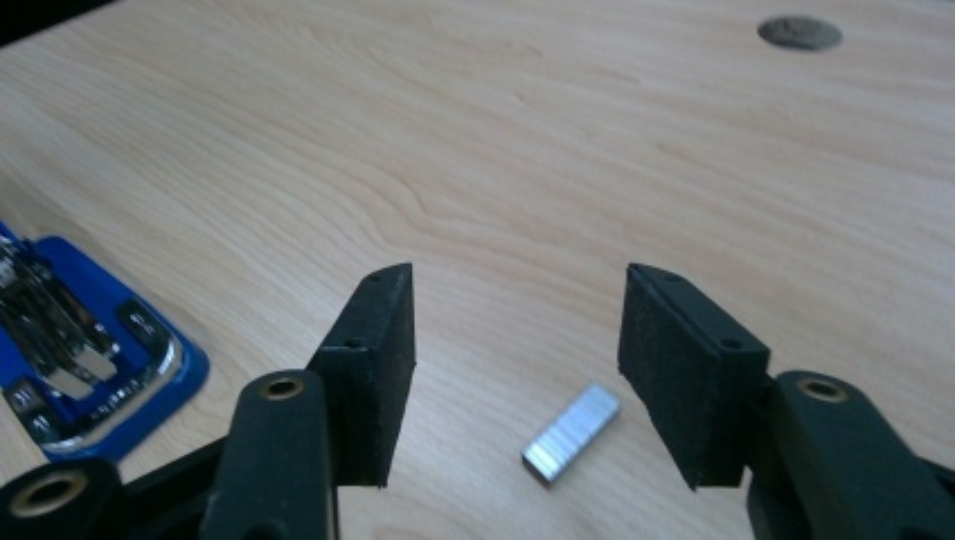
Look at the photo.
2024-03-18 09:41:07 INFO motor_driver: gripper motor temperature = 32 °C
Guess the length of the small ribbed metal staple strip at pixel (570, 433). Report lengths in mm.
36 millimeters
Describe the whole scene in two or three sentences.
Two black gripper jaws reach in over a light wood-grain tabletop, with a small silver ribbed metal strip lying near the right jaw. A blue object with metal and dark parts is partly visible at the left edge. A round, dark greyish disc or opening sits near the top right of the table.
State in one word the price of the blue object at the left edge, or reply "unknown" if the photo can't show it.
Unknown
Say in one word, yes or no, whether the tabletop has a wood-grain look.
Yes
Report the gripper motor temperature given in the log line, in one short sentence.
The logged gripper motor temperature is 32 °C.
